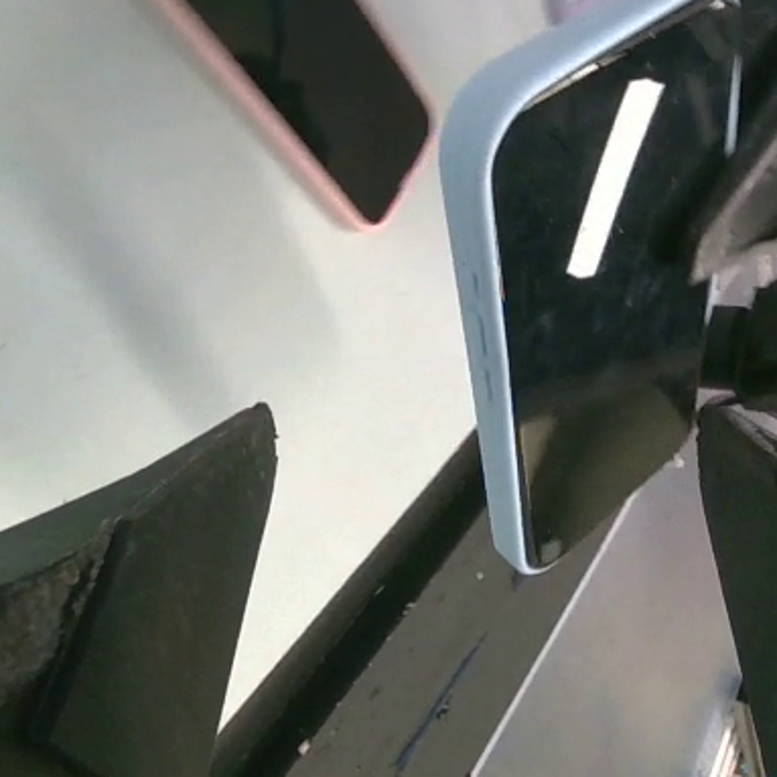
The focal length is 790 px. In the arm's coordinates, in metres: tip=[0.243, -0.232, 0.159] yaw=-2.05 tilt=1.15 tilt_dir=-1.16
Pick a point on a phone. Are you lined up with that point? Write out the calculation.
Phone: pixel (617, 262)
Spot straight below the gripper: (66, 361)
Error right in the image ~ 0.040 m
Error up in the image ~ 0.030 m
Image right, in the arm's axes = (cos(yaw), sin(yaw)) = (cos(-2.05), sin(-2.05)) = (-0.461, -0.887)
Image up, in the arm's axes = (-sin(yaw), cos(yaw)) = (0.887, -0.461)
Move = error right * image right + error up * image up = 0.040 * (-0.461, -0.887) + 0.030 * (0.887, -0.461) = (0.008, -0.049) m
Goal = tip + move = (0.243, -0.232) + (0.008, -0.049) = (0.251, -0.281) m
Distance to move = sqrt(0.008**2 + (-0.049)**2) = 0.050 m
Lined up (within 0.02 m)? 0.050 >= 0.02, so no
